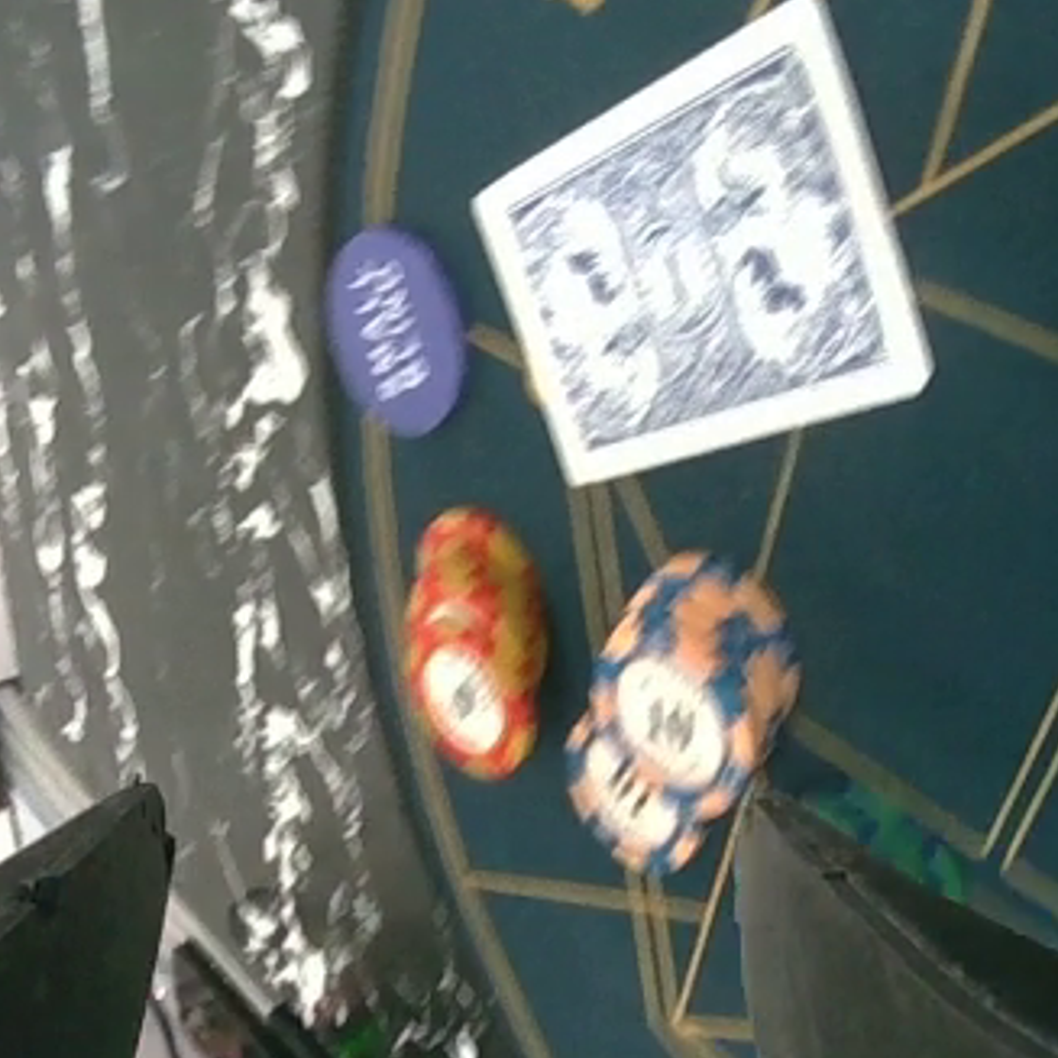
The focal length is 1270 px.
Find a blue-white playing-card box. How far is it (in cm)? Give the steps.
Pixel: (697, 257)
Opposite edges: (643, 92), (760, 435)
Span in the image = √((760 - 643)² + (435 - 92)²) = 362 px
Physical span ≈ 6.4 cm
Depth = focal length × physical span / span in the image = 1270 × 6.4 / 362 = 22.5 cm
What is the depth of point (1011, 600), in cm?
20.3
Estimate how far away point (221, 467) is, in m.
0.403
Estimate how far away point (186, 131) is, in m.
0.349
